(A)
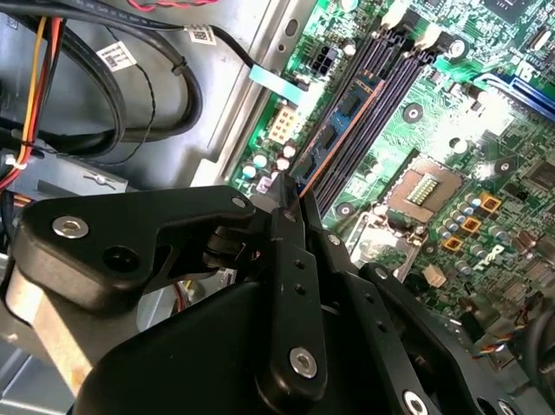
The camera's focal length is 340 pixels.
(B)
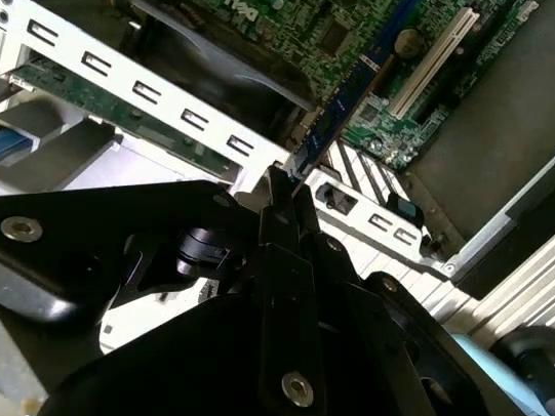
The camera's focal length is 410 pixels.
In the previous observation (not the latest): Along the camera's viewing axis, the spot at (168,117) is 21.9 cm out.
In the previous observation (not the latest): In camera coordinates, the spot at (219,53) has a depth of 20.2 cm.
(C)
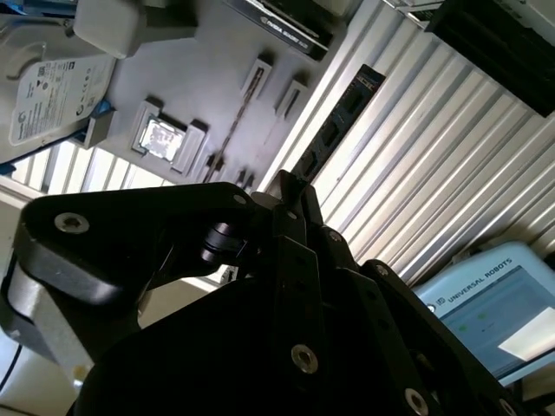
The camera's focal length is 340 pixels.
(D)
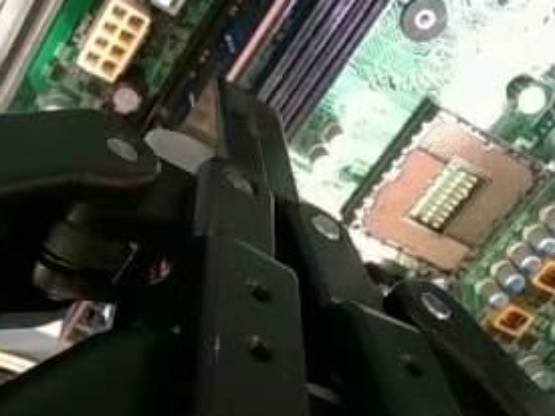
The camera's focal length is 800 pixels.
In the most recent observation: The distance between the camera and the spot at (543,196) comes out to 24.0 cm.
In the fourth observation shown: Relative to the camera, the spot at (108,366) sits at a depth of 8.1 cm.
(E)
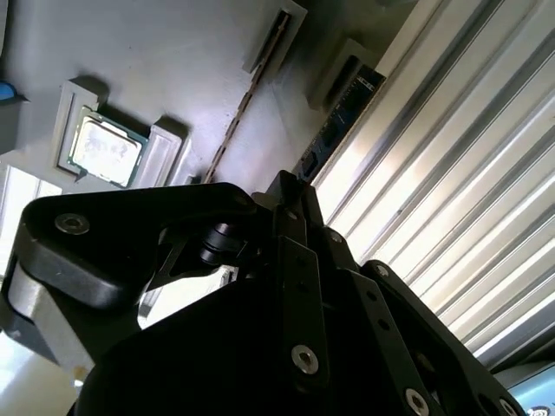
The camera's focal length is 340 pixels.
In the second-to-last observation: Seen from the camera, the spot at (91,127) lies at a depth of 11.2 cm.
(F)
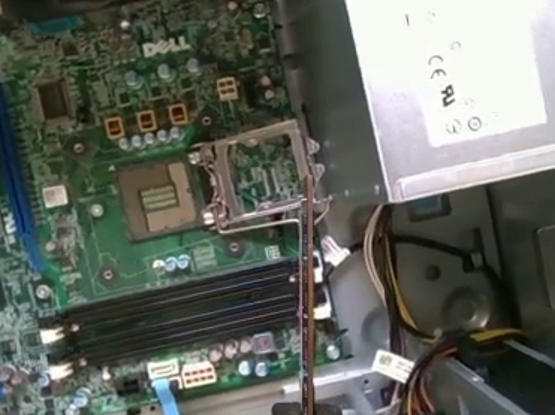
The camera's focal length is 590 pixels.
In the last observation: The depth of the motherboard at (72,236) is 33.9 cm.
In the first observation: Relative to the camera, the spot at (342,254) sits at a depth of 12.0 cm.
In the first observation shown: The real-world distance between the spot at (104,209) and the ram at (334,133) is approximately 12.3 cm.
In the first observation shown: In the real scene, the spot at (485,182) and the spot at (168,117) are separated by 21.3 cm, point to point.
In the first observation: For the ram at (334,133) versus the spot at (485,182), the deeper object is the spot at (485,182).
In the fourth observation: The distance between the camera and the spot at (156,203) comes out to 11.1 cm.
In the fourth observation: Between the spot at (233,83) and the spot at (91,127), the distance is 5.0 cm.
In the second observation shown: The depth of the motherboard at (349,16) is 29.4 cm.
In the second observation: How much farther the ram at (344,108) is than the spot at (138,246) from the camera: 5.5 cm.
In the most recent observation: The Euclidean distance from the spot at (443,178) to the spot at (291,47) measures 17.5 cm.
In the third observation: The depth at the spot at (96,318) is 6.8 cm.
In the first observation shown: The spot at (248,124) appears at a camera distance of 21.7 cm.
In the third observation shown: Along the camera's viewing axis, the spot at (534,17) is 14.5 cm out.
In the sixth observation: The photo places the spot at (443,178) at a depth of 20.7 cm.
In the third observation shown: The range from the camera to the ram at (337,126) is 14.1 cm.
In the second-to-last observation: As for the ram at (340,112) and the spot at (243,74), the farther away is the spot at (243,74).
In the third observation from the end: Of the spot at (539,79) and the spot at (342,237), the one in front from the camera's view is the spot at (342,237).
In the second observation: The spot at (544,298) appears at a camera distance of 43.5 cm.
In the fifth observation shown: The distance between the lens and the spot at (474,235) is 22.9 cm.
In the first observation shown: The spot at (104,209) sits 7.6 cm from the camera.
